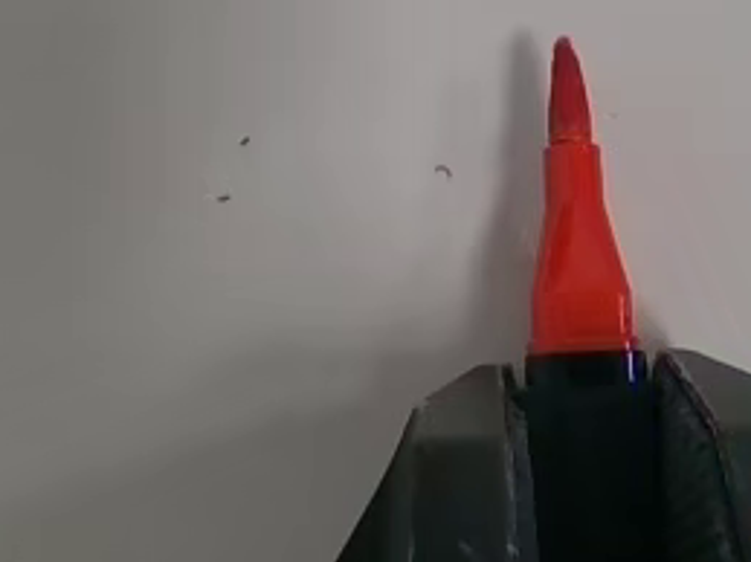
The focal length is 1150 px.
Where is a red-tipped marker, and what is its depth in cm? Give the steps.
Position in the image: (581, 285)
Edge pixels: (584, 85), (584, 351)
Size in the image = 351 - 85 = 266 px
Physical size ≈ 2.4 cm
Distance from the camera = focal length * physical size / size in the image = 1150 * 2.4 / 266 = 10.4 cm
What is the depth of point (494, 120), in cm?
10.4
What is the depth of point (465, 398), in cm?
9.0
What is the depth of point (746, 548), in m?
0.068
